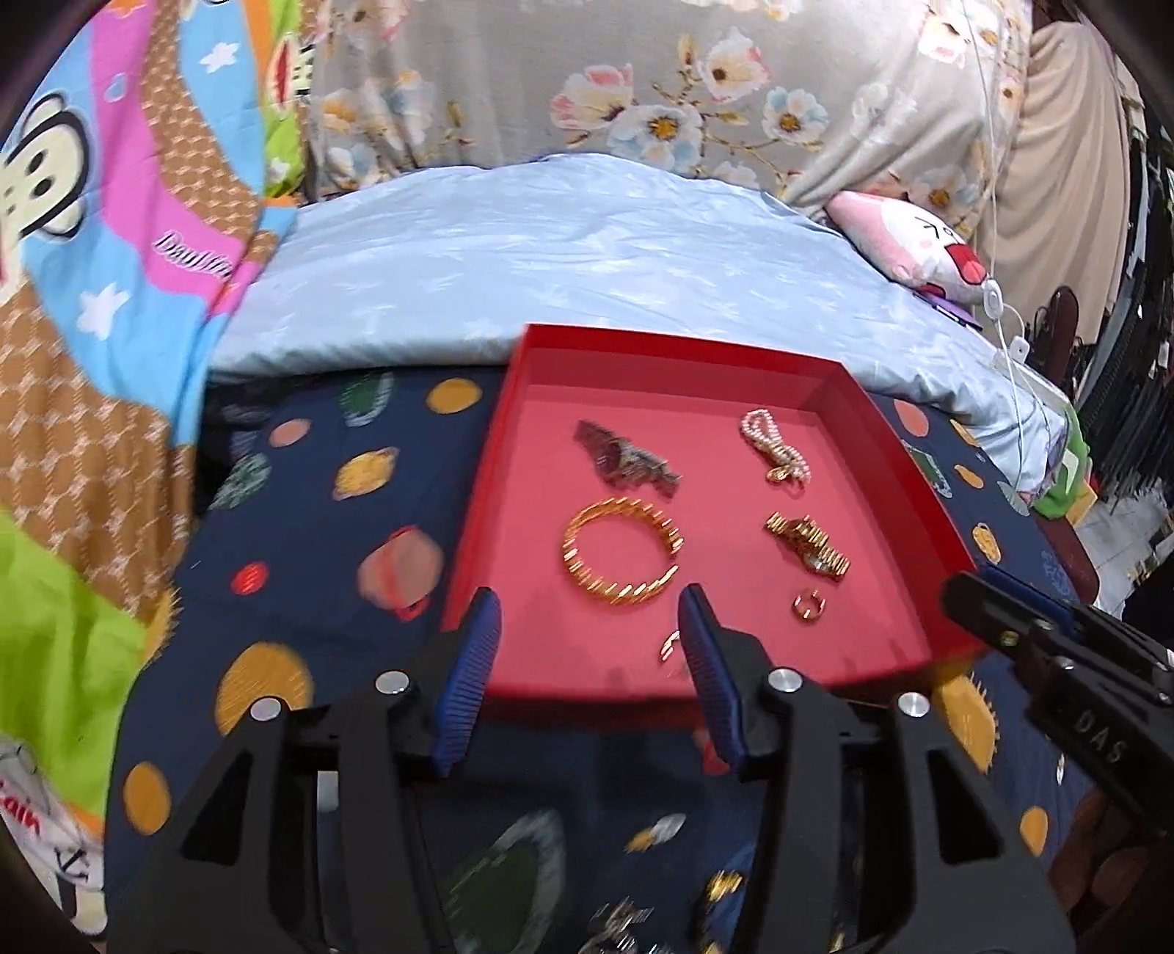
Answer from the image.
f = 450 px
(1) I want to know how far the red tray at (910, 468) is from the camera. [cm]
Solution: 22.1 cm or so.
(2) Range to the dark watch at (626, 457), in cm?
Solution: I'd estimate 24.9 cm.
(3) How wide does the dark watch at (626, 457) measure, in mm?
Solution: I'd put it at 28 mm.
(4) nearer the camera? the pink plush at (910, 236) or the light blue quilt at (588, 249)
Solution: The light blue quilt is the nearer one.
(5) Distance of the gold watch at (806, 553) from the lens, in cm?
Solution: I'd estimate 22.2 cm.
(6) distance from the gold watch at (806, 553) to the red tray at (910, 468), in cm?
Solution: Roughly 8.8 cm in a straight line.
